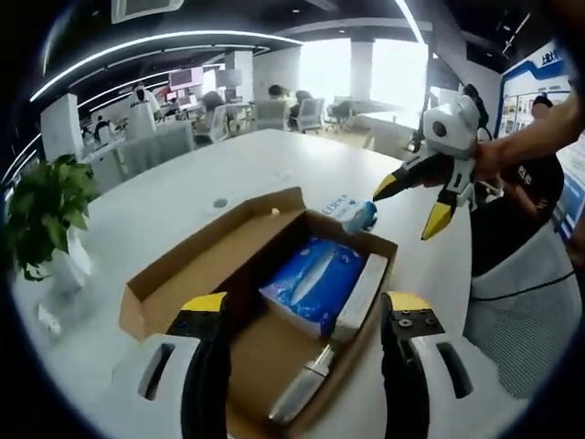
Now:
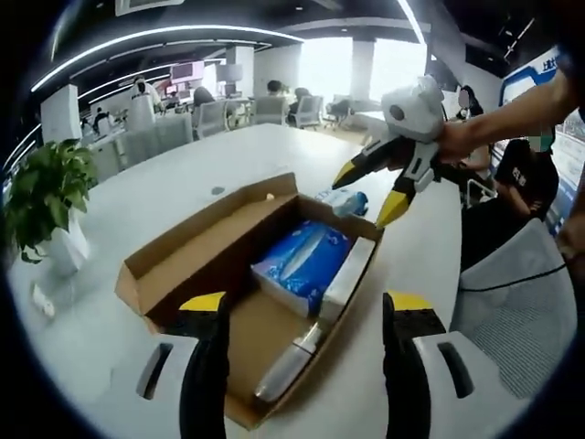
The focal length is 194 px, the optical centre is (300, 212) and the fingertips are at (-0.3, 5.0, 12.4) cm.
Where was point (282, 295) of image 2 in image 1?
[292, 318]
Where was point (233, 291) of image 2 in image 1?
[240, 315]
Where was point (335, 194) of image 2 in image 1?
[343, 206]
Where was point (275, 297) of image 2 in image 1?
[285, 319]
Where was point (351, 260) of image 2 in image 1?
[364, 280]
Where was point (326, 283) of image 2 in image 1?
[339, 305]
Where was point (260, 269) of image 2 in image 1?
[268, 293]
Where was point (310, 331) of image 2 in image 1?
[322, 353]
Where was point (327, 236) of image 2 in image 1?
[337, 254]
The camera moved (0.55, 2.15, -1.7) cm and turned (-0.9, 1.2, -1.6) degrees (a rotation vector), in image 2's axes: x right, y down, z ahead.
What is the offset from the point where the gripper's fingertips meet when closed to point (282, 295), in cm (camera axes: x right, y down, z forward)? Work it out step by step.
In image 1: (292, 318)
Lens distortion: too large to triangulate
Depth: about 23.6 cm
Right of the camera: about -2.3 cm
Down from the camera: about 10.8 cm
From the fingertips = (right, down, depth) - fingertips = (-2.3, 10.8, 23.6) - (-0.3, 5.0, 12.4) = (-2.0, 5.8, 11.2) cm
Would closing now pinch that exact spot? no
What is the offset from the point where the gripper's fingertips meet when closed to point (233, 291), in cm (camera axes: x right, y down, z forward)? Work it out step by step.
In image 1: (240, 315)
Lens distortion: too large to triangulate
Depth: about 24.5 cm
Right of the camera: about -9.3 cm
Down from the camera: about 11.0 cm
From the fingertips = (right, down, depth) - fingertips = (-9.3, 11.0, 24.5) - (-0.3, 5.0, 12.4) = (-9.0, 6.0, 12.1) cm
Would closing now pinch that exact spot? no
